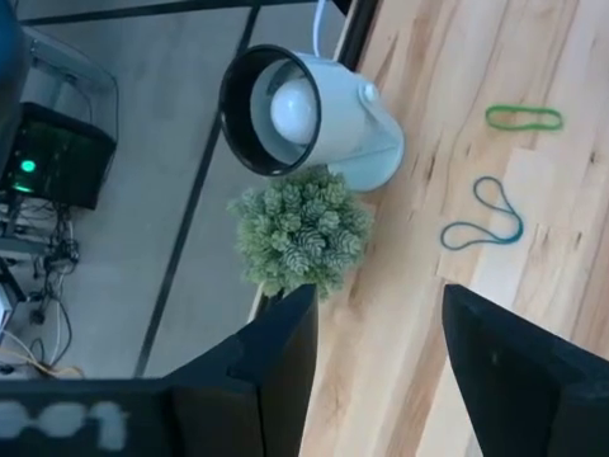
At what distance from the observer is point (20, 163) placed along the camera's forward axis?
2.493m

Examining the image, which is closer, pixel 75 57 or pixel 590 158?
pixel 590 158

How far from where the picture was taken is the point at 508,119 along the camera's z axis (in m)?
0.407

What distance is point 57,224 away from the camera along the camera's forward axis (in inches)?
114.70

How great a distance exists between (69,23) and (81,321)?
2506 mm

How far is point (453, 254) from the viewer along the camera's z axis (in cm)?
41.7

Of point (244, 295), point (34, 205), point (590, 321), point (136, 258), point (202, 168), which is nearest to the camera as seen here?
point (590, 321)

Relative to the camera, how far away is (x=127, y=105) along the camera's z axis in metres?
2.774

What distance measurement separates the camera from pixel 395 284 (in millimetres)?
452

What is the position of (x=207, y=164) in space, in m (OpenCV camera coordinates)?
(-0.486, -0.326, 2.159)

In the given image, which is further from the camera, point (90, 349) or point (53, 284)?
point (53, 284)

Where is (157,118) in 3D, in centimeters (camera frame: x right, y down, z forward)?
(-85.5, -64.8, 252.5)

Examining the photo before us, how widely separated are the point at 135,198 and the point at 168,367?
1024mm

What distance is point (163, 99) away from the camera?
8.313 ft

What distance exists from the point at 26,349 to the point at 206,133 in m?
2.028

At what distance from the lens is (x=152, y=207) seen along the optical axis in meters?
2.386

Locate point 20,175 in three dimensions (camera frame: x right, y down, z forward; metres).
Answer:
(-1.610, -0.300, 2.512)

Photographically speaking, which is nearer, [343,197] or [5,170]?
[343,197]

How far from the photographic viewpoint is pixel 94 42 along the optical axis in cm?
324.0

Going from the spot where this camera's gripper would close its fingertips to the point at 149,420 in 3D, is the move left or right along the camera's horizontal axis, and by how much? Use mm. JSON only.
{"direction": "left", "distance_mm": 35}

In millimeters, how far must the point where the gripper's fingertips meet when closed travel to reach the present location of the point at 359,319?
375

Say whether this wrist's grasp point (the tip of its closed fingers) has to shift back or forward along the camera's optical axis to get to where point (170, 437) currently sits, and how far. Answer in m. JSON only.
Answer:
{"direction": "back", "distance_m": 0.070}

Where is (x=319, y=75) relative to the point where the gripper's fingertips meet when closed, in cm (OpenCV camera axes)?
(-0.9, -14.5, 22.9)

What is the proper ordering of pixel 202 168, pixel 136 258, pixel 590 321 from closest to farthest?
1. pixel 590 321
2. pixel 202 168
3. pixel 136 258

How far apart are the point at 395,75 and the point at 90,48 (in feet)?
11.293

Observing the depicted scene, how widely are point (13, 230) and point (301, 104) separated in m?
3.091

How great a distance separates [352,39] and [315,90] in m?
0.259
